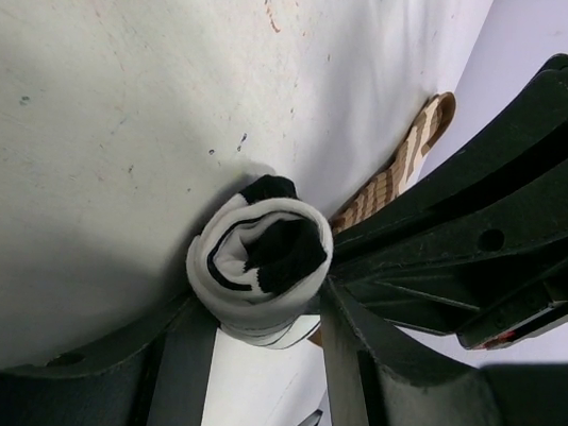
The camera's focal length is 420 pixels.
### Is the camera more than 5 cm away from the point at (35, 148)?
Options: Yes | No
Yes

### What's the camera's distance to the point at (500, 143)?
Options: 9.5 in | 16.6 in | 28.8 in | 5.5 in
5.5 in

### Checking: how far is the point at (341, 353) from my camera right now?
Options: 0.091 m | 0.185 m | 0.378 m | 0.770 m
0.091 m

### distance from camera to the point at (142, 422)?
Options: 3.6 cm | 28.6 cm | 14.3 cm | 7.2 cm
7.2 cm

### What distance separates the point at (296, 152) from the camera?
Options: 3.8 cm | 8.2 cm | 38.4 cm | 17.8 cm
17.8 cm

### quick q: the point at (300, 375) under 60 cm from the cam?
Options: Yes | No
Yes

